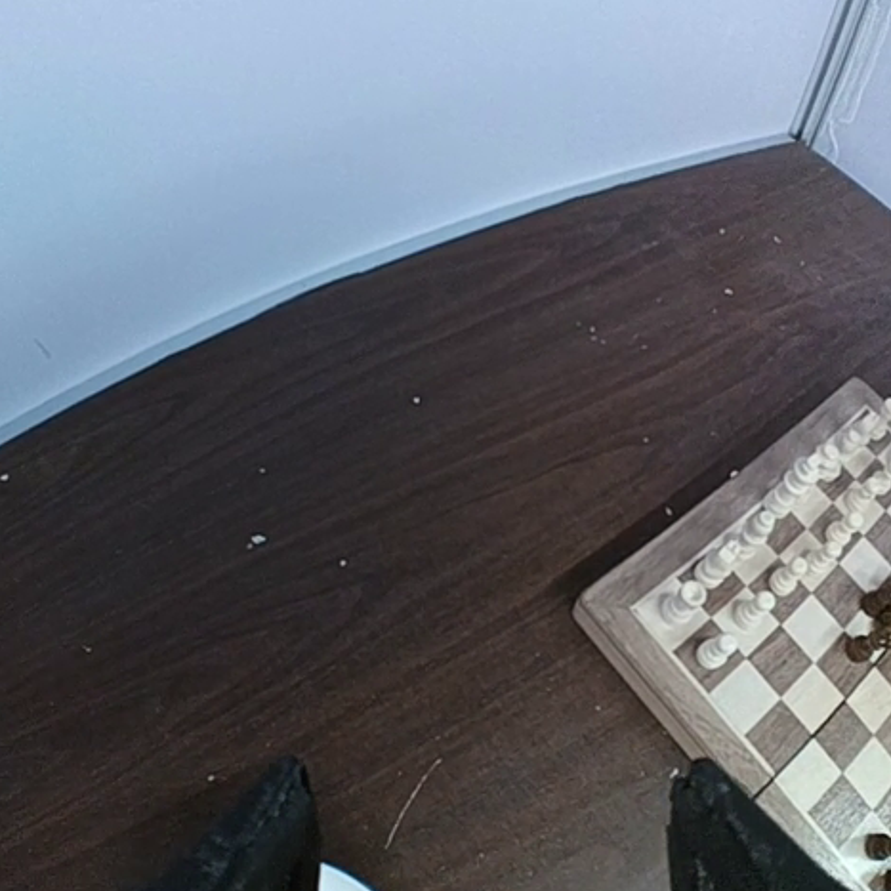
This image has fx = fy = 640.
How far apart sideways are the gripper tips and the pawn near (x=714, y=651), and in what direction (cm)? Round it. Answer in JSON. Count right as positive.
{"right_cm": 11}
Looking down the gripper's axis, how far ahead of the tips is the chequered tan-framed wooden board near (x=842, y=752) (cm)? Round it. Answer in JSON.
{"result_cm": 14}
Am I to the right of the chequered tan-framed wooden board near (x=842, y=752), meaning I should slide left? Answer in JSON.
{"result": false}
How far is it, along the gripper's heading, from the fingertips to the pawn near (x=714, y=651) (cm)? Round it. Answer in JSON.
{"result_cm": 18}
